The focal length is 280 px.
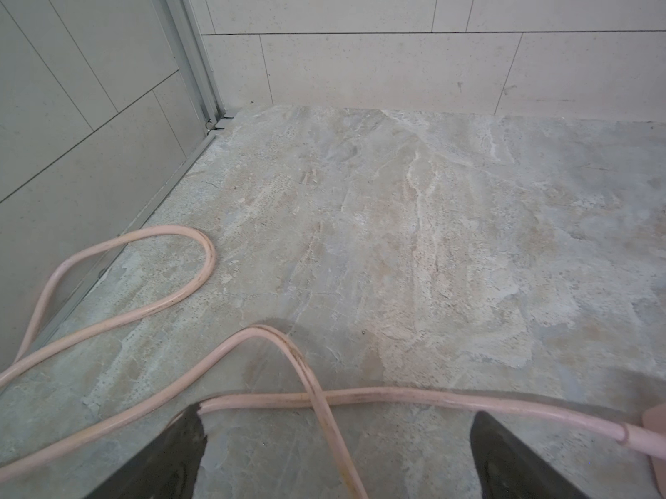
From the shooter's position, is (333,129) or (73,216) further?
(333,129)

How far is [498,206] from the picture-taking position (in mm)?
234

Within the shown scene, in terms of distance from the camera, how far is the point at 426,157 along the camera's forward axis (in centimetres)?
28.5

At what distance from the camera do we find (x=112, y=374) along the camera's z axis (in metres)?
0.17

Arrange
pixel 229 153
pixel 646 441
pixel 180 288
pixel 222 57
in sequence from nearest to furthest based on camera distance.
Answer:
pixel 646 441 < pixel 180 288 < pixel 229 153 < pixel 222 57

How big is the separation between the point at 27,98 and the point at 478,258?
35.4 cm

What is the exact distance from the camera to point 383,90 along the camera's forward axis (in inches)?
14.96

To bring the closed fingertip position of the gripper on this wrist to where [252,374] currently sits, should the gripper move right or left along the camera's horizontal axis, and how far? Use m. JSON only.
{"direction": "left", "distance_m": 0.049}

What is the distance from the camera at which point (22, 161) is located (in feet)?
0.71

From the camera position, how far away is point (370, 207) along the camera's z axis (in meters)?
0.24

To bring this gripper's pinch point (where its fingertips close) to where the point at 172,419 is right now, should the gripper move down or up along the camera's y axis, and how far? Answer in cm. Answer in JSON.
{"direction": "down", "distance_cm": 3.2}

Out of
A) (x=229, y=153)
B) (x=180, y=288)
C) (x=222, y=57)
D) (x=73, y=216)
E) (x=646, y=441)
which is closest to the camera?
(x=646, y=441)

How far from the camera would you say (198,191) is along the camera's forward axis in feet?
0.93

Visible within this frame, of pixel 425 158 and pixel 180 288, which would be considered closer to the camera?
pixel 180 288

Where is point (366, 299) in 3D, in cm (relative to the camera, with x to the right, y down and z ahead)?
(2.2, 3.2, 18.8)

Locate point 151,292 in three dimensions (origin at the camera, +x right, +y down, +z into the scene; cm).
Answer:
(-13.4, 3.0, 20.8)

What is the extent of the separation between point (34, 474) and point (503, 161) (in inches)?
15.46

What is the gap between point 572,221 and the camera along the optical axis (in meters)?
0.22

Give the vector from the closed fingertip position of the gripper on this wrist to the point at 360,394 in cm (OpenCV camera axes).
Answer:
(1.4, 2.0, 5.6)

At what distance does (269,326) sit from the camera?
0.17m

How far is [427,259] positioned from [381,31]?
11.73 inches

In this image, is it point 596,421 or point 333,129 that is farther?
point 333,129

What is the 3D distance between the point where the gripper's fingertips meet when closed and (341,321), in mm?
86

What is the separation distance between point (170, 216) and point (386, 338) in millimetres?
226

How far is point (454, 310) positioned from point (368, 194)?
124 millimetres

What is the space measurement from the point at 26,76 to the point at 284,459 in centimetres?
30.8

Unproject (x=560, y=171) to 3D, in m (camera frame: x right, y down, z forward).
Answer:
(0.210, -0.067, 0.257)
